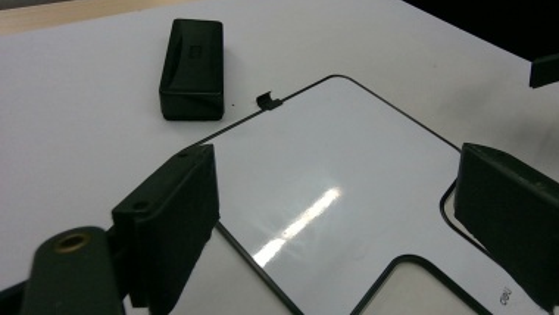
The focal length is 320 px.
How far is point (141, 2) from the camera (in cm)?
42.4
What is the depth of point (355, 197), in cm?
23.5
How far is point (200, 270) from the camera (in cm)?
18.3
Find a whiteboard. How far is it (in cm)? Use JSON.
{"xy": [336, 171], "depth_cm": 25.0}
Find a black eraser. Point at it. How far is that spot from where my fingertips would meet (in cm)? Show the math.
Where the fingertips would meet: at (339, 159), depth: about 11.4 cm
Black eraser: at (191, 80), depth: about 25.9 cm
Forward = object depth - fingertip depth = 25.9 - 11.4 = 14.5 cm
Right of the fingertips: about -10.7 cm
Down from the fingertips: about -5.5 cm
Total distance = sqrt(forward^2 + right^2 + down^2) = sqrt(14.5^2 + (-10.7)^2 + (-5.5)^2) = 18.8 cm
